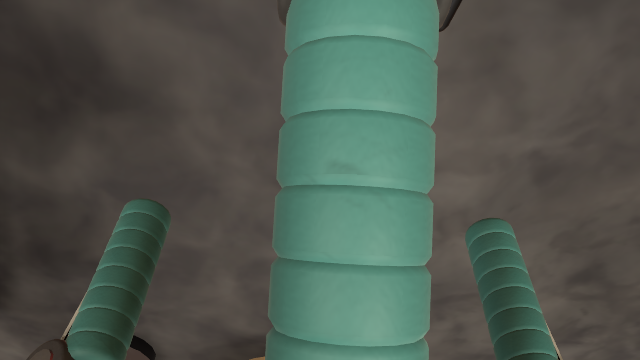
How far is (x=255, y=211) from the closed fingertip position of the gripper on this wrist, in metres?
0.17

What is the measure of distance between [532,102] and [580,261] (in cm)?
13.7

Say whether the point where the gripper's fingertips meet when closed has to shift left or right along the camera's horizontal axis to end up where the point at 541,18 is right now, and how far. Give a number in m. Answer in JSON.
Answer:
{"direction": "right", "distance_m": 0.091}

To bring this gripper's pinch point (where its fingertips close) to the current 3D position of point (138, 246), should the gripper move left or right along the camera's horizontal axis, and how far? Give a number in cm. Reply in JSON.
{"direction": "left", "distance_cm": 4.9}

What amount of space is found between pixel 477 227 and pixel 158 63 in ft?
0.52

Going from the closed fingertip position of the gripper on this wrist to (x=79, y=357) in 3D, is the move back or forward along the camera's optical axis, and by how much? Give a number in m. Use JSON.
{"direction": "back", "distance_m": 0.020}

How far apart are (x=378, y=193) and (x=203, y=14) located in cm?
19.5

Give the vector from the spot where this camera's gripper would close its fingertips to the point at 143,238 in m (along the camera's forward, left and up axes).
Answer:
(0.004, 0.048, -0.025)

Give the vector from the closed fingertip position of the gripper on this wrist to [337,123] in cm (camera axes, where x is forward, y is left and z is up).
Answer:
(-9.1, 0.0, -0.5)

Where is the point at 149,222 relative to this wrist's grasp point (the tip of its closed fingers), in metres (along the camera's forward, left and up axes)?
(0.008, 0.048, -0.021)

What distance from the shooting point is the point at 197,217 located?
30.0 cm

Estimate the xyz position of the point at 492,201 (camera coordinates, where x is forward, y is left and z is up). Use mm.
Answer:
(286, -97, -12)

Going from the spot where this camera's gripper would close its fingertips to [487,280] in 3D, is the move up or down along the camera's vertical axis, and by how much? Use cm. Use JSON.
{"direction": "down", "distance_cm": 3.6}

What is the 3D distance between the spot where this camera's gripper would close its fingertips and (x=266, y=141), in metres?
0.13

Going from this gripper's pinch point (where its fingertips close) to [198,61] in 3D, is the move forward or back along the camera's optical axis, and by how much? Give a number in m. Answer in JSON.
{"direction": "forward", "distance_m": 0.097}

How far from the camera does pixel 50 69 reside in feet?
0.76

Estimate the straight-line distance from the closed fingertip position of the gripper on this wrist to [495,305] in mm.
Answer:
59

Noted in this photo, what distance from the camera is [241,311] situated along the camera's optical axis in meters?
0.37

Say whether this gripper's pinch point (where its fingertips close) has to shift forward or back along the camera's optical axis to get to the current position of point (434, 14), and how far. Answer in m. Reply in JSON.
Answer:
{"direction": "back", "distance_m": 0.087}

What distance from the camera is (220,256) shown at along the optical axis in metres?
0.33
